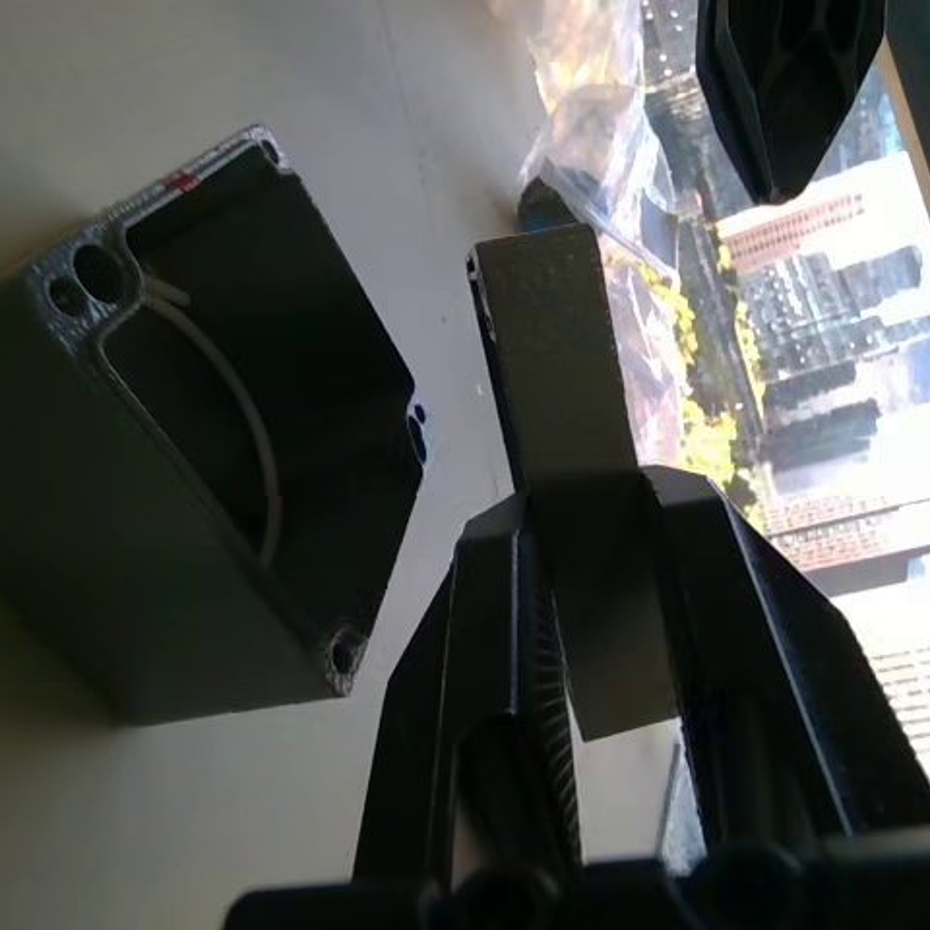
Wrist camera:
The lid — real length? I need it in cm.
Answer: 6.5
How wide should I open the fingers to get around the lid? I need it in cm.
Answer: 1.5
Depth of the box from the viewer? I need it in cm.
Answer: 14.8
